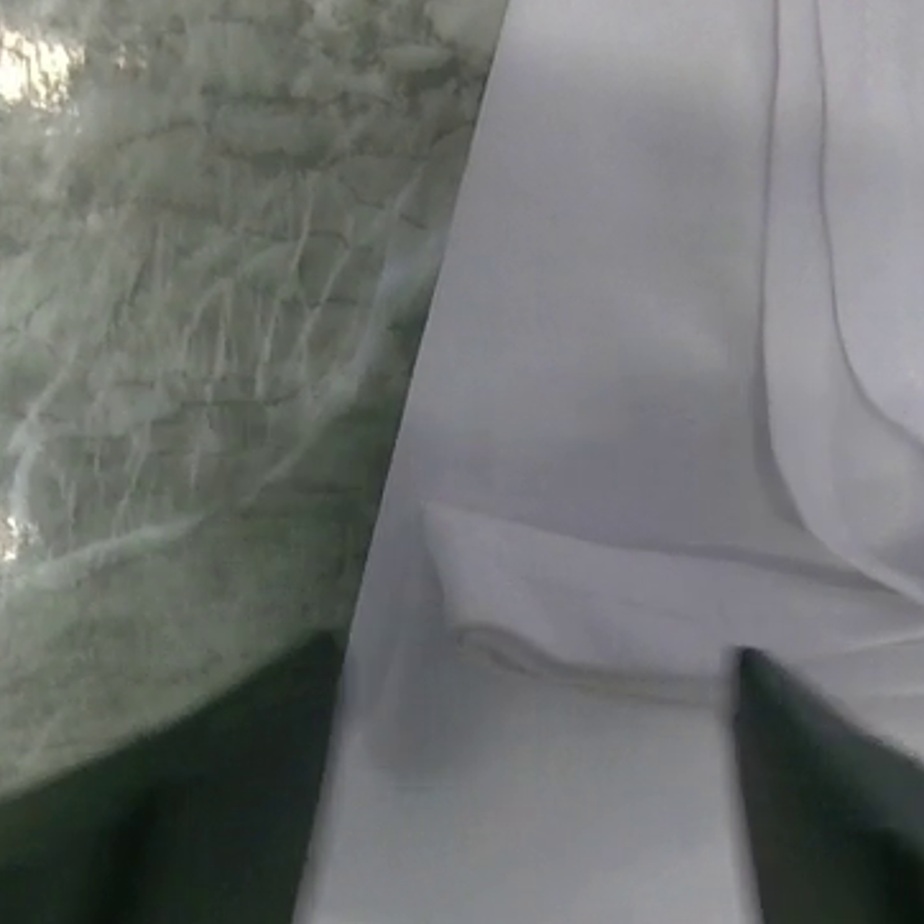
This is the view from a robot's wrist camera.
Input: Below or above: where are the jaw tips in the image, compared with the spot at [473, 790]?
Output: Above
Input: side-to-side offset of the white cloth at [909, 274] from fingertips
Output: Right: 0.069m
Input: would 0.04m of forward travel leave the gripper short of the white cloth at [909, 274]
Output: Yes
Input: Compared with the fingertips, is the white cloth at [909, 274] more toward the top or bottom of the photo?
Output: Top
